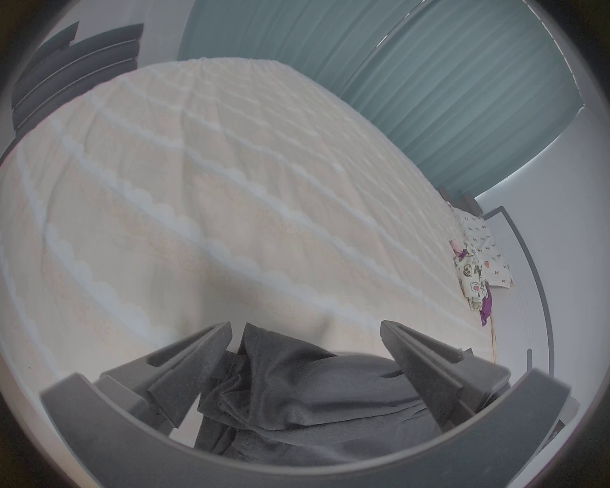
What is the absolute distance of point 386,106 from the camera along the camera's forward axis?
954 mm

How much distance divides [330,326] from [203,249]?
0.429 feet

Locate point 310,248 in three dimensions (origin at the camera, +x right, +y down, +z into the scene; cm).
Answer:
(0.7, 0.4, 17.4)

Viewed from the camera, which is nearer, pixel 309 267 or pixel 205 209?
pixel 205 209

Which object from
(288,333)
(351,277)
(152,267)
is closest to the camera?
(152,267)

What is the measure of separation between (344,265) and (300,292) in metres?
0.07

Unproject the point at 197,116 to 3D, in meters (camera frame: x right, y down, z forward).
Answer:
(-0.153, -0.185, 0.175)

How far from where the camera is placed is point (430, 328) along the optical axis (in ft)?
0.78

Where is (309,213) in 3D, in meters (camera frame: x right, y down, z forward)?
(0.006, -0.037, 0.194)

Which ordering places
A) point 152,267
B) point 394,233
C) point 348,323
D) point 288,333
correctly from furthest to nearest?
point 394,233 → point 348,323 → point 288,333 → point 152,267

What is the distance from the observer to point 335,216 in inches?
8.55

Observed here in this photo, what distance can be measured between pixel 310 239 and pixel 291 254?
0.103 ft

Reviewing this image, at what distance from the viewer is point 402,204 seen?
0.39 metres

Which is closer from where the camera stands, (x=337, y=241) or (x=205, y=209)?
(x=205, y=209)

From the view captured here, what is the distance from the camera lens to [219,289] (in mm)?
114

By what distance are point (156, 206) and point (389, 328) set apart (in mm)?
192

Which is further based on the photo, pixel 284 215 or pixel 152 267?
pixel 284 215

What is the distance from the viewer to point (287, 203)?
7.19 inches

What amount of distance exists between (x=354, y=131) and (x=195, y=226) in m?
0.58

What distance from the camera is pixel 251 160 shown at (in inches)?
7.25

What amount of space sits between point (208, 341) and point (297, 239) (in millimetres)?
123

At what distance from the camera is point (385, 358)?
0.15 meters

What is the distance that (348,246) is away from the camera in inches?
8.12
